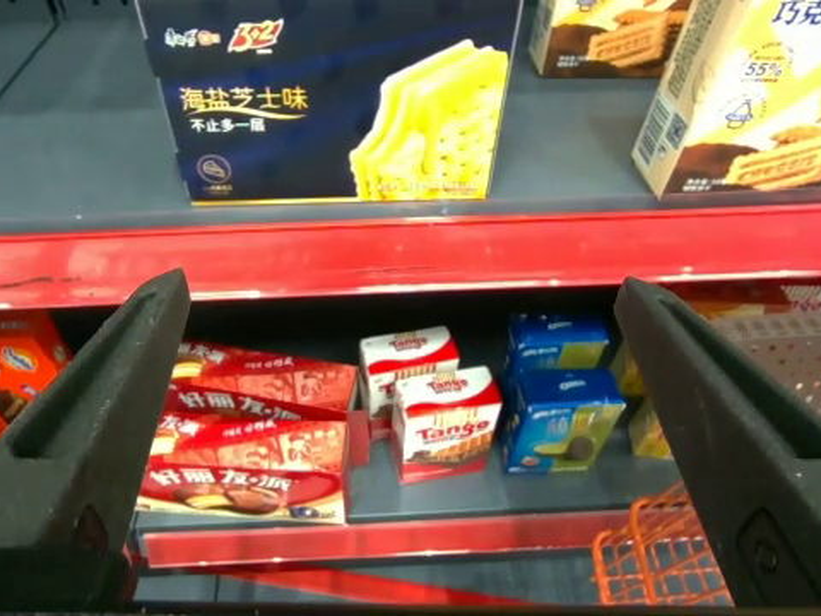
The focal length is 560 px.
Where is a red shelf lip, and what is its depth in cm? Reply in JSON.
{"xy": [512, 250], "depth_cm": 33.3}
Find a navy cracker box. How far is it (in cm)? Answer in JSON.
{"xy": [337, 94], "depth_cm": 26.7}
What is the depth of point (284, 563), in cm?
61.6
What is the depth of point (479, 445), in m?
0.557
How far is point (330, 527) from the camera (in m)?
0.580
